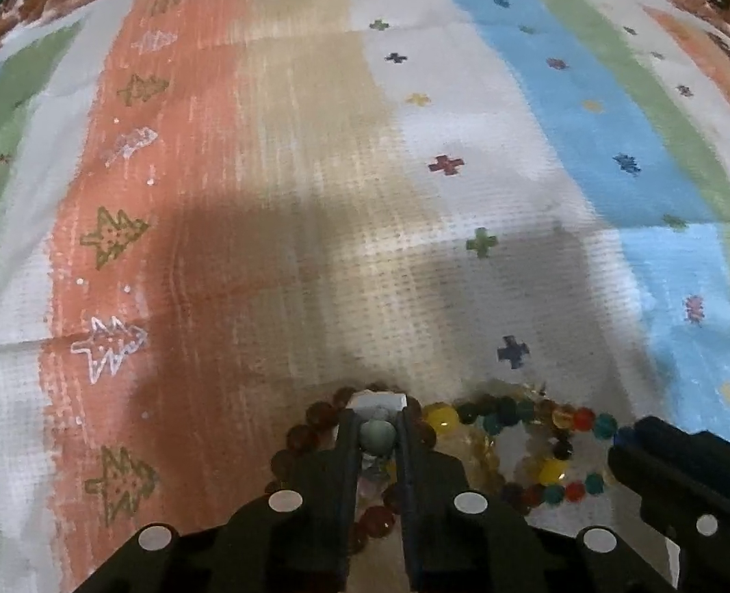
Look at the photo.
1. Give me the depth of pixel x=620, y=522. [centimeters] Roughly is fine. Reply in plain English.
Looking through the camera, pixel x=620, y=522 is about 15 centimeters away.
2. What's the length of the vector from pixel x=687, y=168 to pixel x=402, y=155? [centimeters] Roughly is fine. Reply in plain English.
Pixel x=687, y=168 and pixel x=402, y=155 are 24 centimeters apart.
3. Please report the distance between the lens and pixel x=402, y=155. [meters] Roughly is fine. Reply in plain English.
Looking through the camera, pixel x=402, y=155 is about 0.23 meters away.
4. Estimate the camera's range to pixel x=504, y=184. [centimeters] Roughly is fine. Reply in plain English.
Relative to the camera, pixel x=504, y=184 sits at a depth of 23 centimeters.
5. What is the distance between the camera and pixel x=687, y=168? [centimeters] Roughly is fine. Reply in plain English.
Measured from the camera, pixel x=687, y=168 is 26 centimeters away.
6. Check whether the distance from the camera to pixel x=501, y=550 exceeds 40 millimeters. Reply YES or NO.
YES.
